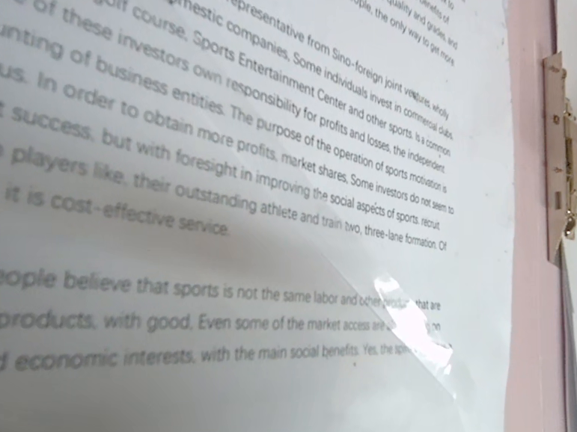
What's the camera's distance to the spot at (x=369, y=34)? Reply in plain English. Seen from the camera, the spot at (x=369, y=34) lies at a depth of 15.3 cm.
quick q: the spot at (x=191, y=88) under 20 cm from the cam? Return a boolean. True
How far is it from the spot at (x=191, y=88) over to the spot at (x=43, y=125)? Reply in plain English. The direct distance between the spot at (x=191, y=88) and the spot at (x=43, y=125) works out to 3.0 cm.
